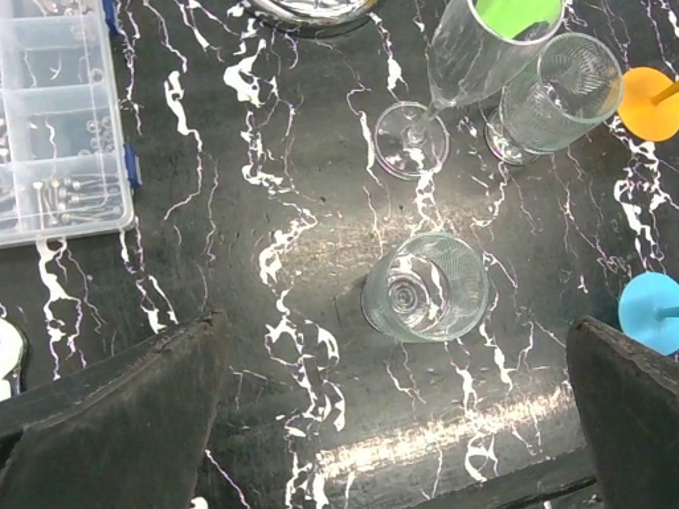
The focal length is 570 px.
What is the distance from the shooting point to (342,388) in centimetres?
44.0

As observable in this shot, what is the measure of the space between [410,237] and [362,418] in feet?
0.48

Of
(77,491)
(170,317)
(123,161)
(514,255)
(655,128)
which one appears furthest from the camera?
(655,128)

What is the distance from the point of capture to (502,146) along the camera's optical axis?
0.46 metres

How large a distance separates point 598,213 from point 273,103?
0.30 metres

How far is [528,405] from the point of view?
456 millimetres

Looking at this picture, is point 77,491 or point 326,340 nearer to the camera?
point 77,491

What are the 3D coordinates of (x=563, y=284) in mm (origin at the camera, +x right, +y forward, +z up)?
(194, 476, -26)

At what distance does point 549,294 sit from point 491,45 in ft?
0.86

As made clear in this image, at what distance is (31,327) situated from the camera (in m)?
0.42

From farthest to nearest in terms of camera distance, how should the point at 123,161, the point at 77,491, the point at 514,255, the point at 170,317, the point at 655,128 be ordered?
the point at 655,128
the point at 514,255
the point at 170,317
the point at 123,161
the point at 77,491

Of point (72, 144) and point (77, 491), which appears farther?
point (72, 144)

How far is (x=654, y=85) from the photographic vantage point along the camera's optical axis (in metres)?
0.52

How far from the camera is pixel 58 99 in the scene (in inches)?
16.16

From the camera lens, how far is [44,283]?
428 mm

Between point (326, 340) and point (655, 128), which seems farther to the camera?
point (655, 128)

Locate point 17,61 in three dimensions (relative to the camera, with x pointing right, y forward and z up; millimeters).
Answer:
(-216, 411, 131)

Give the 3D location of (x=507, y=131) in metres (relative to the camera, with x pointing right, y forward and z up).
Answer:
(0.132, 0.437, 0.097)

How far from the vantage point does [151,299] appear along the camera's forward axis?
43.4 cm

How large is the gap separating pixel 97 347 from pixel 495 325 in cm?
30.2

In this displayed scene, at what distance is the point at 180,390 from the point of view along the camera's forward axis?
0.12 m

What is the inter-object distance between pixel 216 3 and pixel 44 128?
0.558 feet

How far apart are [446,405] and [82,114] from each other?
33.9 cm
